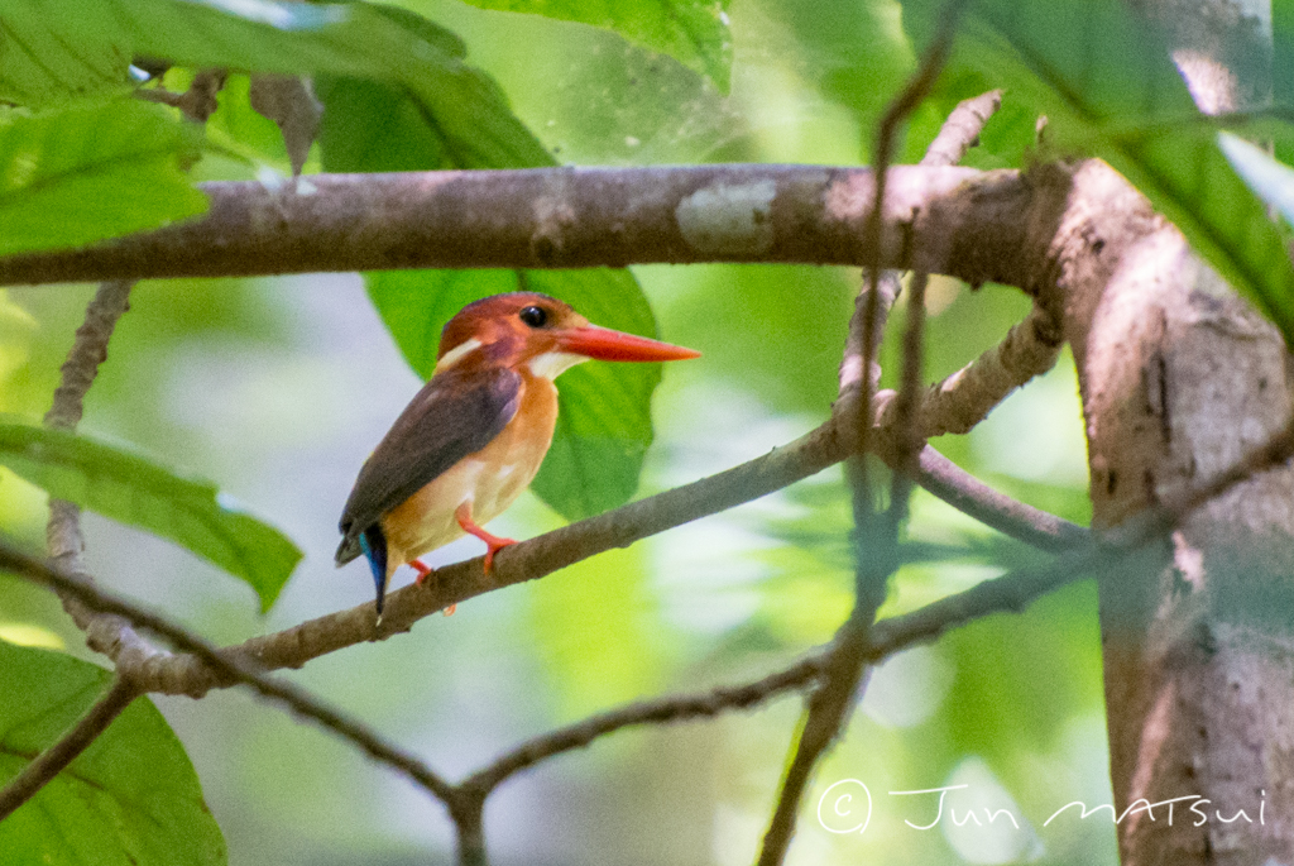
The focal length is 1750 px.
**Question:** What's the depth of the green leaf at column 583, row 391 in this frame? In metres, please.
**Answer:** About 0.433 metres

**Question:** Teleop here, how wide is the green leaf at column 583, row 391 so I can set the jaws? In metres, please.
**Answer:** About 0.057 metres

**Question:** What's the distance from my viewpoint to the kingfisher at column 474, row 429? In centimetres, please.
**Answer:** About 36.8 centimetres

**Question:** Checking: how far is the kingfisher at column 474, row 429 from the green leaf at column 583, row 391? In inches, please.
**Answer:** About 2.7 inches

